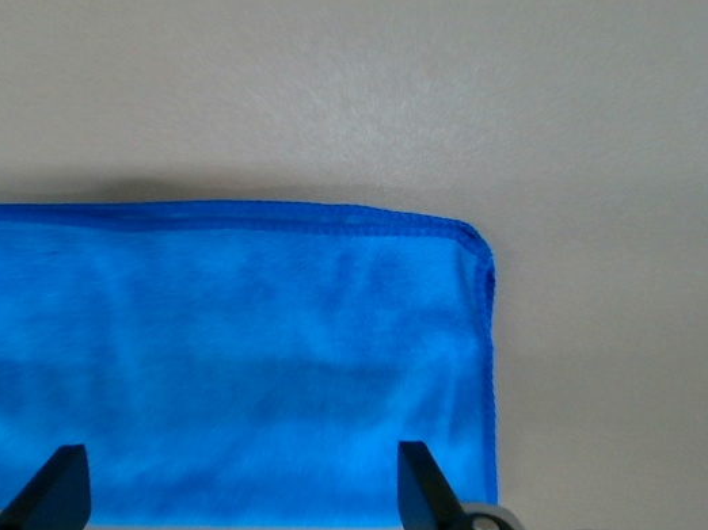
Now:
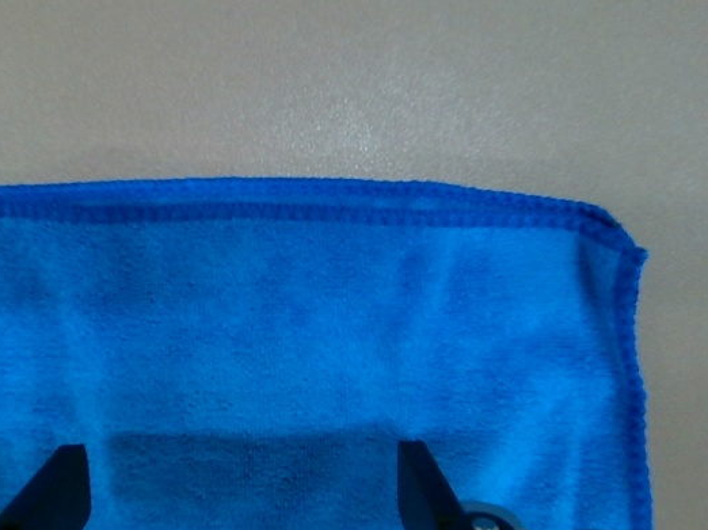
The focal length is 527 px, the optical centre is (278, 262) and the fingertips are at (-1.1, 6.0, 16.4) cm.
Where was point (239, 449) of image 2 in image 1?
[227, 381]
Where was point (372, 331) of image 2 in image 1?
[316, 304]
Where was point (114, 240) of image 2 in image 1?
[145, 242]
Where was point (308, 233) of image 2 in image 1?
[274, 239]
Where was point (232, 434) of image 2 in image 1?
[223, 371]
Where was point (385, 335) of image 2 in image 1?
[325, 307]
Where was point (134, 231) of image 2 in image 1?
[158, 236]
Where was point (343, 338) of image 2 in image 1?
[297, 308]
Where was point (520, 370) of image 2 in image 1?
[415, 331]
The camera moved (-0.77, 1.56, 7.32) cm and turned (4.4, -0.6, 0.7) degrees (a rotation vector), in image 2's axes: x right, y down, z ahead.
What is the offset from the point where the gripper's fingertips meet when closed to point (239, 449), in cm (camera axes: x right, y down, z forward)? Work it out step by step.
In image 1: (227, 381)
Lens distortion: small
With the camera's turn undone = (227, 381) rotated by (-4.4, 0.6, -0.7) degrees = (233, 425)
Parallax in y = 425 - 449 = -24 px
Pixels from centre = 425 - 262 = 163 px
Depth = (focal length × move down - pixels from centre × move ahead) / parallax = (527 × 1.56 - 163 × 7.32) / (-24) = (822.12 - 1193.16) / (-24) = -371.04 / (-24) = 15.5 cm
Right of the camera = (x - centre x) × depth / focal length = (239 - 278) × 15.5 / 527 = -1.1 cm
Down from the camera = (y - centre y) × depth / focal length = (449 - 262) × 15.5 / 527 = 5.5 cm
Offset = (right, down, depth) - fingertips = (-1.1, 5.5, 15.5) - (-1.1, 6.0, 16.4) = (0.0, -0.5, -0.9) cm
Would closing now pinch that exact spot? yes
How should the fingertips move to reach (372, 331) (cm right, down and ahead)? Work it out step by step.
In image 1: (316, 304)
Lens distortion: small
With the camera's turn undone = (316, 304) rotated by (-4.4, 0.6, -0.7) degrees = (323, 345)
Parallax in x = 323 - 372 = -49 px
Pixels from centre = 323 - 278 = 45 px
Depth = (focal length × move right - pixels from centre × move ahead) / parallax = (527 × (-0.77) - 45 × 7.32) / (-49) = (-405.79 - 329.4) / (-49) = -735.19 / (-49) = 15.0 cm
Right of the camera = (x - centre x) × depth / focal length = (372 - 278) × 15.0 / 527 = 2.7 cm
Down from the camera = (y - centre y) × depth / focal length = (331 - 262) × 15.0 / 527 = 2.0 cm
Offset = (right, down, depth) - fingertips = (2.7, 2.0, 15.0) - (-1.1, 6.0, 16.4) = (3.8, -4.0, -1.4) cm
Would closing now pinch that exact spot? no
